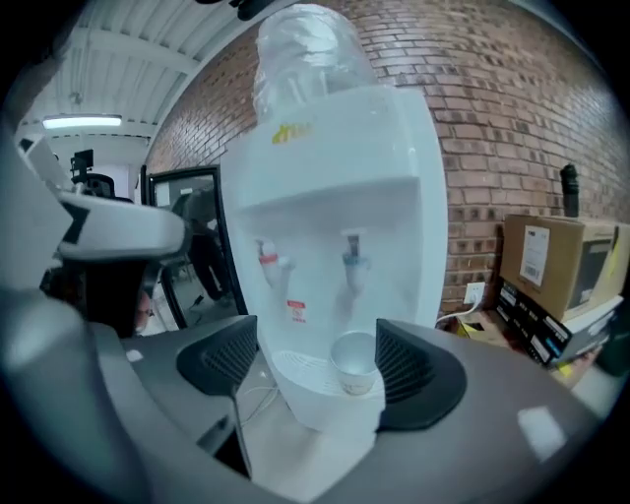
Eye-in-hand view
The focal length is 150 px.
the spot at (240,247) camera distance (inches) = 8.6
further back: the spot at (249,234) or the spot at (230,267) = spot at (230,267)
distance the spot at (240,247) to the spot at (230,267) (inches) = 20.9
